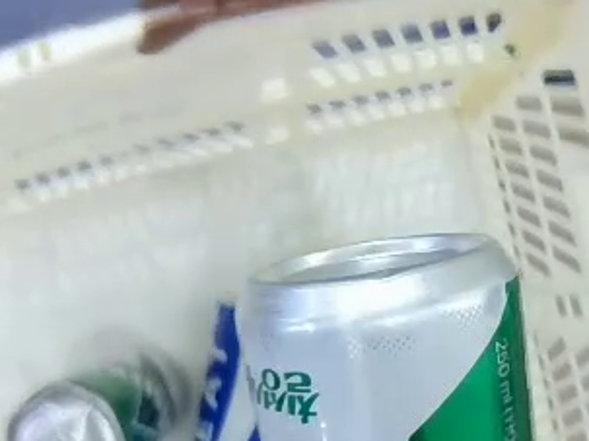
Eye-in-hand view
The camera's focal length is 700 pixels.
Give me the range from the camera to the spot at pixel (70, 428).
approx. 10.0 inches

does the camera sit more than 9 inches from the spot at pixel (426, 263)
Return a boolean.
false

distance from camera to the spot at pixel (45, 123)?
approx. 10.2 inches

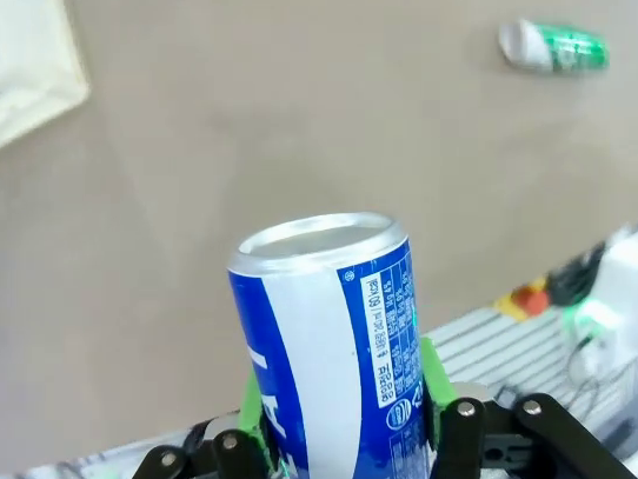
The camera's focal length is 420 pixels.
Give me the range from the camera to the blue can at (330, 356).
approx. 3.8 inches

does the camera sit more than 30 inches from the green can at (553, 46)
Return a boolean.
false

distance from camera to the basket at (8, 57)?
approx. 12.4 inches

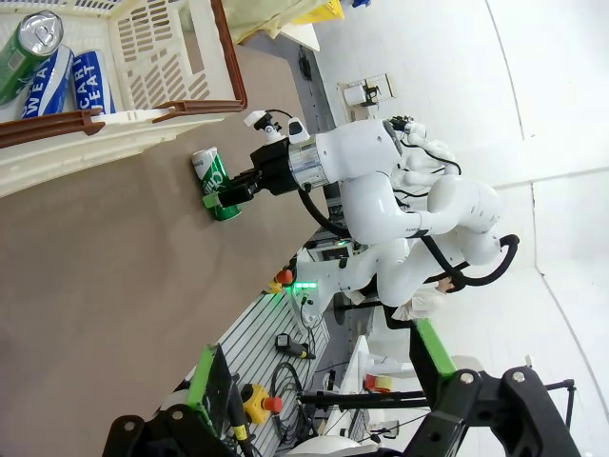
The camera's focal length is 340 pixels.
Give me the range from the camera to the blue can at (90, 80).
approx. 13.3 inches

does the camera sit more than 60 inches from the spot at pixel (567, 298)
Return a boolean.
true

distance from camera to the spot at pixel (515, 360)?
approx. 108.0 inches

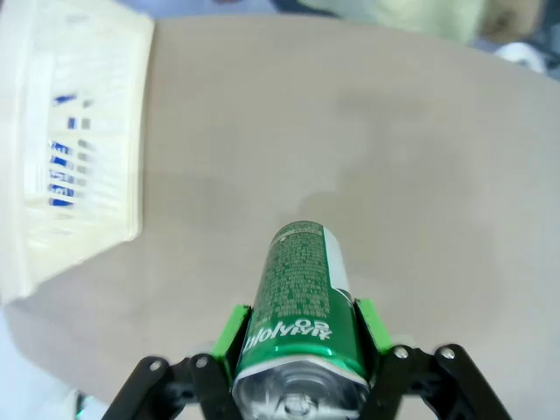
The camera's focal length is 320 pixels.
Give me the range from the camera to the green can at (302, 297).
approx. 4.7 inches

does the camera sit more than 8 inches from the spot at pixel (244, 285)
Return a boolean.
true

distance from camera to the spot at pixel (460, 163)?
approx. 10.0 inches

